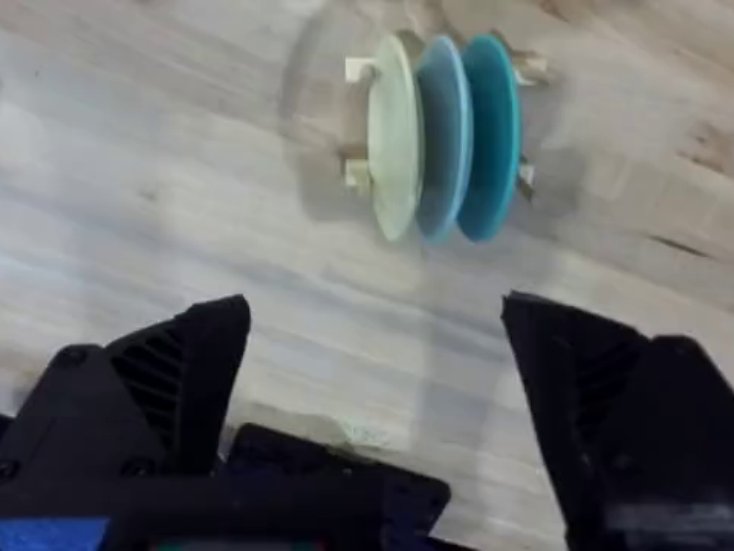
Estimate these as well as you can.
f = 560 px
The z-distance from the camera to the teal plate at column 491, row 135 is 27.2 centimeters.
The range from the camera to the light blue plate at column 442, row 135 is 27.6 centimeters.
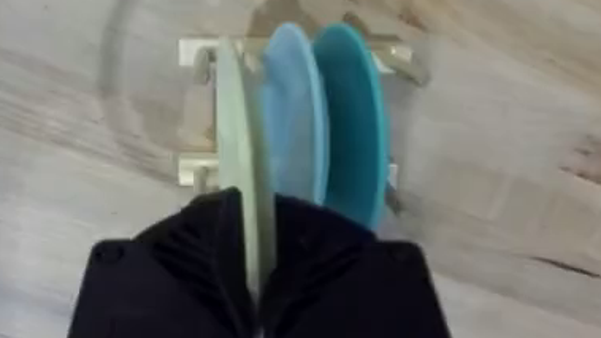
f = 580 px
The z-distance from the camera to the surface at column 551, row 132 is 36.3 centimeters.
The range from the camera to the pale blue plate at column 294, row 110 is 24.0 centimeters.
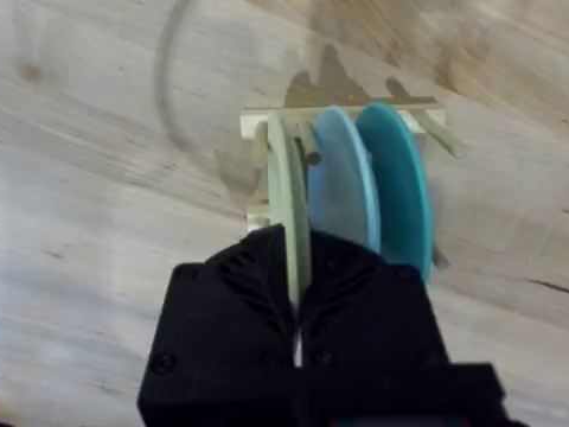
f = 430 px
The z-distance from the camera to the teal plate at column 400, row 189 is 19.8 centimeters.
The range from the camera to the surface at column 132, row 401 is 39.1 centimeters.
